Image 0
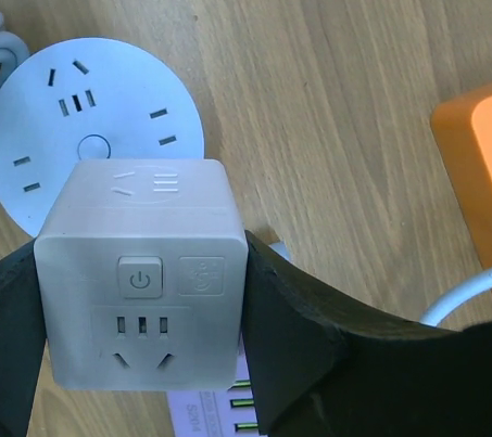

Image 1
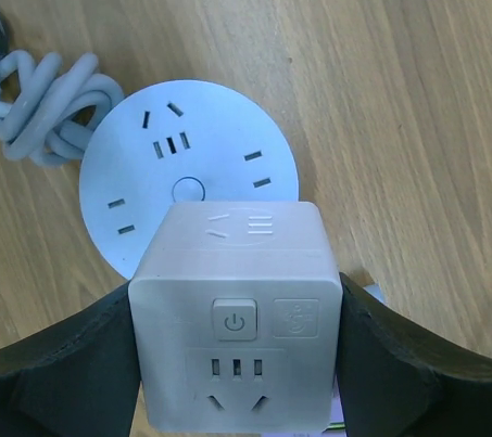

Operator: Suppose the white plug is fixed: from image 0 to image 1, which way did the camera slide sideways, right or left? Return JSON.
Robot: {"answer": "left"}
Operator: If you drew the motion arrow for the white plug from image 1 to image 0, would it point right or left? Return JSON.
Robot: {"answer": "left"}
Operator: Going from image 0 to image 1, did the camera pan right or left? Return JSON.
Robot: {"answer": "left"}
